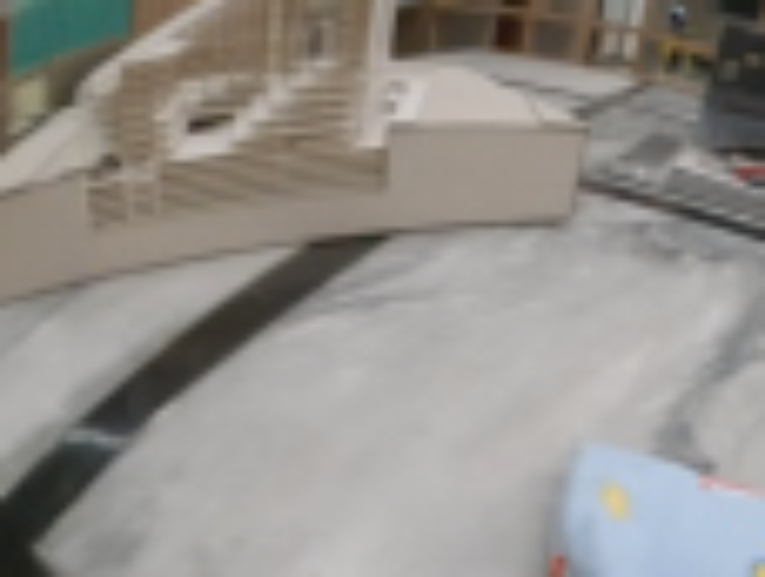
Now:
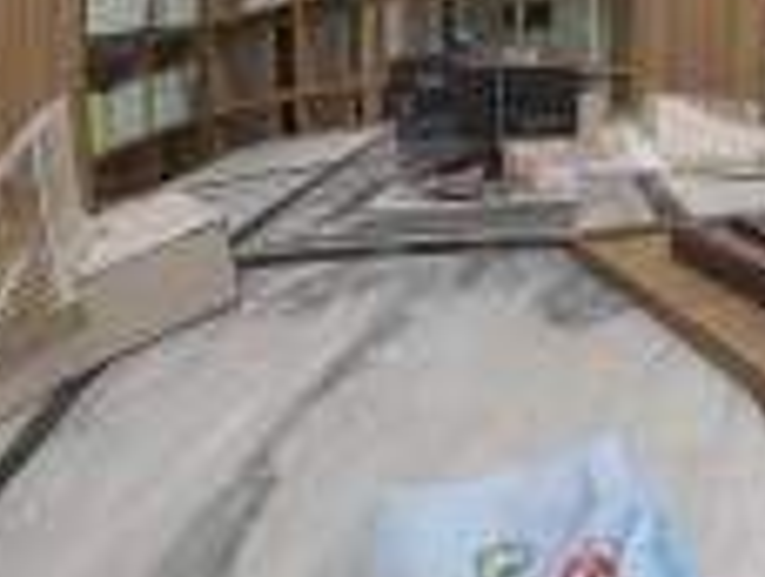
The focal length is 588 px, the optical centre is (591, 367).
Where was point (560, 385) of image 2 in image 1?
out of view
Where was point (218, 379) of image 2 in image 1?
[578, 309]
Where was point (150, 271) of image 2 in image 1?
[485, 151]
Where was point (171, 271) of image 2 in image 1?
[508, 160]
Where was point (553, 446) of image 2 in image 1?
out of view
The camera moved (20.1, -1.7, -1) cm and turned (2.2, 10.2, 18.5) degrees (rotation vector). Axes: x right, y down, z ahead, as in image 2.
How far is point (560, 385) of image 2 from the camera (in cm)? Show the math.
Same point in image 1: out of view, so can't triangulate
Estimated depth ≈ 38.3 cm
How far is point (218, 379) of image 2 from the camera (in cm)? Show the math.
Same point in image 1: (578, 309)
Lens distortion: too large to triangulate
Estimated depth ≈ 38.3 cm
